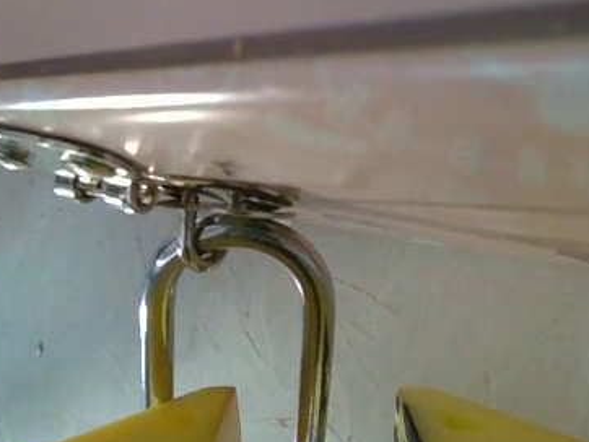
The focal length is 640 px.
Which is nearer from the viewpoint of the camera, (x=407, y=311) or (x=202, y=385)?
(x=407, y=311)

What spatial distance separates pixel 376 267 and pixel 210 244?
6.1 centimetres

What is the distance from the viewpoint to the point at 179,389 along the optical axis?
15.5 cm

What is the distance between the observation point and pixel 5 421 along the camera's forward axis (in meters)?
0.203

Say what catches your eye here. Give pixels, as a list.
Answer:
- padlock (318,338)

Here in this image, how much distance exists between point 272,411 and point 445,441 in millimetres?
66

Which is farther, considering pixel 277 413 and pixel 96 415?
pixel 96 415

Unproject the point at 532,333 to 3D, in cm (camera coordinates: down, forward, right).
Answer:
(1.8, 10.4, 3.9)

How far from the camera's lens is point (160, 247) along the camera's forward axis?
170 millimetres

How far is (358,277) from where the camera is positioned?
128mm

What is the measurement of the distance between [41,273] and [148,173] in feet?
0.523

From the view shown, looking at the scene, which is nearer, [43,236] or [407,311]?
[407,311]

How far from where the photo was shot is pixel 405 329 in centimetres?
11.9

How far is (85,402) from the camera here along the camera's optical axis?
0.583 ft

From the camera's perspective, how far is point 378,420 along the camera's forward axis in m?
0.119

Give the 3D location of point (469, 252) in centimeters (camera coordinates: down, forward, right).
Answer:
(0.6, 11.3, 3.1)

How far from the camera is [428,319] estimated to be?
11.6cm

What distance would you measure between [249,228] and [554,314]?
0.058 m
